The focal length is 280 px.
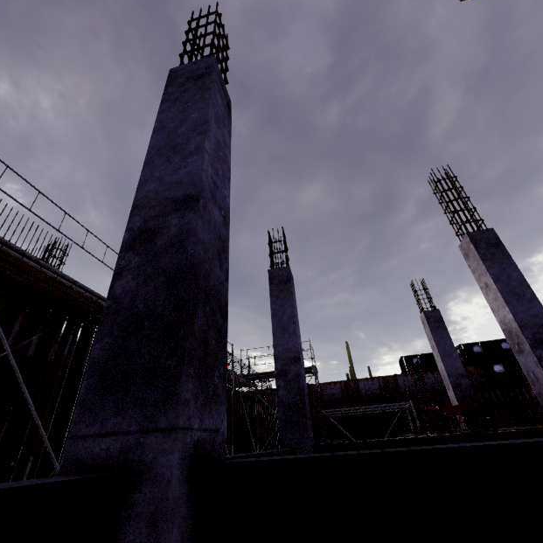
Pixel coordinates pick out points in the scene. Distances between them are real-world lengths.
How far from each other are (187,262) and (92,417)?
960 millimetres

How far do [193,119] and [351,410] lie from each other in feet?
47.9

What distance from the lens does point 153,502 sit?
118 centimetres

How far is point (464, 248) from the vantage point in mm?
7037

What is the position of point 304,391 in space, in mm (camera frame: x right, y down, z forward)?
(701, 2549, 5967)

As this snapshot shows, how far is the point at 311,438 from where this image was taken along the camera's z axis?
5702 mm

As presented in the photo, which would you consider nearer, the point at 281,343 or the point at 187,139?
the point at 187,139

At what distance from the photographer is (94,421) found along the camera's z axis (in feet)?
4.64

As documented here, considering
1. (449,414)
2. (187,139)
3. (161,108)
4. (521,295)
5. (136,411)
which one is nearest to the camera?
(136,411)

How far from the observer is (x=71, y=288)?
6170mm

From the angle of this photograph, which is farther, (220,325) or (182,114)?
(182,114)

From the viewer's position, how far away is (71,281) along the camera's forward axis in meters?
5.86

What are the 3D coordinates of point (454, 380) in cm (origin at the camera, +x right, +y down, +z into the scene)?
(625, 374, 961)

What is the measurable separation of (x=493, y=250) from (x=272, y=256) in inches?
213

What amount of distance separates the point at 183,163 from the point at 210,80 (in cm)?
135

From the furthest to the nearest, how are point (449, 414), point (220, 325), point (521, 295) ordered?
point (449, 414) → point (521, 295) → point (220, 325)

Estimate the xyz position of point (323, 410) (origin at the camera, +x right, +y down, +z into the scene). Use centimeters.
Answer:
(236, 640, 1291)

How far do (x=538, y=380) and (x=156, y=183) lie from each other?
726 cm

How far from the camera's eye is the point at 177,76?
3332 millimetres

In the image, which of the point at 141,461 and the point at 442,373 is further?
the point at 442,373

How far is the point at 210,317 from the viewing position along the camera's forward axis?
1.88 m

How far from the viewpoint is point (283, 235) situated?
823 cm

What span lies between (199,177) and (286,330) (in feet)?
16.5
